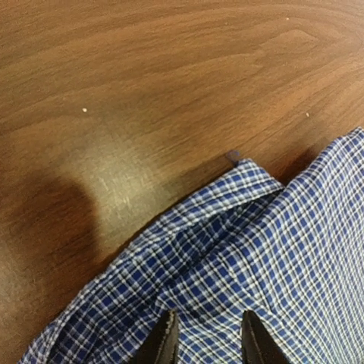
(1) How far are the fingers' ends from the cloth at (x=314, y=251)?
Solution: Something like 0.067m.
